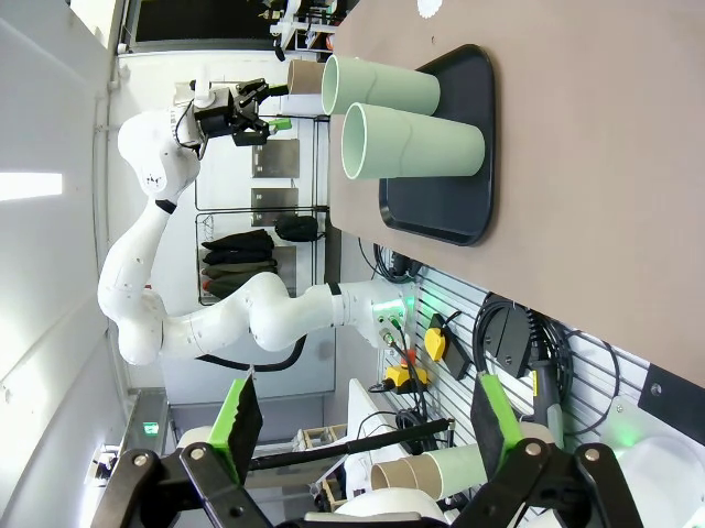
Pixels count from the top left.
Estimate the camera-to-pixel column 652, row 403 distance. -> approximately 0.36 m
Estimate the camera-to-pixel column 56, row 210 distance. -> approximately 2.59 m
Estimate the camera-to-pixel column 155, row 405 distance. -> approximately 4.32 m
